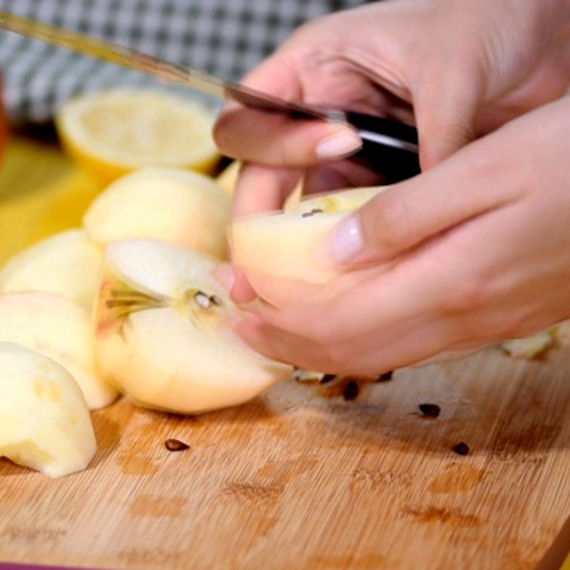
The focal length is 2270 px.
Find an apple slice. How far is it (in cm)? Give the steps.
Pixel: (173, 332)
Edges: (104, 250), (237, 404)
Apparent span = √((237 - 104)² + (404 - 250)²) = 203 px
Physical span ≈ 6.5 cm
Depth = focal length × physical span / apparent span = 2270 × 6.5 / 203 = 72.7 cm
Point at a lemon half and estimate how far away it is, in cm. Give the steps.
Pixel: (136, 132)
Edges: (56, 127), (210, 135)
Apparent span = √((210 - 56)² + (135 - 127)²) = 154 px
Physical span ≈ 6.5 cm
Depth = focal length × physical span / apparent span = 2270 × 6.5 / 154 = 95.8 cm
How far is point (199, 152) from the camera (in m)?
0.94
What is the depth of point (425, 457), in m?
0.72
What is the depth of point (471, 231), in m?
0.65
